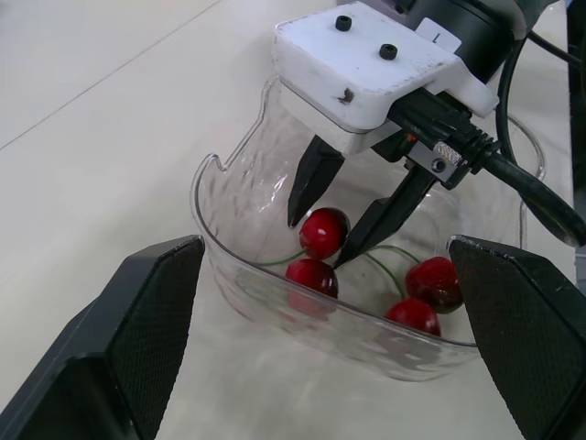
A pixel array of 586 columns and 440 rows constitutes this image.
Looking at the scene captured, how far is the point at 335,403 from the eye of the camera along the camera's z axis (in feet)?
0.56

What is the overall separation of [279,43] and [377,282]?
147 mm

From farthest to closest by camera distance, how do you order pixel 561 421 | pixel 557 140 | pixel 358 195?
1. pixel 557 140
2. pixel 358 195
3. pixel 561 421

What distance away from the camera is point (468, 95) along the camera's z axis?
0.437 feet

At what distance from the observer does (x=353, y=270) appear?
0.21 meters

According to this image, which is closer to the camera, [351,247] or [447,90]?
[447,90]

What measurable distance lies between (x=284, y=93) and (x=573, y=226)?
0.10 metres

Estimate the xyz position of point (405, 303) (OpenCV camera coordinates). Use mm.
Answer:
(56, 41, 181)

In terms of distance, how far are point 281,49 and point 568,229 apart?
0.338 feet

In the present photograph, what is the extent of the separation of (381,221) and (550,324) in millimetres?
125

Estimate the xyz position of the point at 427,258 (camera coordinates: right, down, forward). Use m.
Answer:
(0.084, 0.023, 0.227)

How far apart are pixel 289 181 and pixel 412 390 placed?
0.479 ft

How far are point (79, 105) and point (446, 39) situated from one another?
0.26 metres

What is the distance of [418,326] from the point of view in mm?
171

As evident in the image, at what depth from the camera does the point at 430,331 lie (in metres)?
0.17

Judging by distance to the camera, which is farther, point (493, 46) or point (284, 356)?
point (284, 356)

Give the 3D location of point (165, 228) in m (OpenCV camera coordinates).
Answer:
(-0.076, 0.004, 0.211)

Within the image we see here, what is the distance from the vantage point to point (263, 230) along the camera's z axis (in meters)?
0.22

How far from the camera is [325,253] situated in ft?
0.66

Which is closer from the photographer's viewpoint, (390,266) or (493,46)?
(493,46)

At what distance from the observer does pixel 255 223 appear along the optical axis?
0.23 m

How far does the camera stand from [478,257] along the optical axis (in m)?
0.09

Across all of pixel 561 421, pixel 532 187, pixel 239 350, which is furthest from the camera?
pixel 239 350
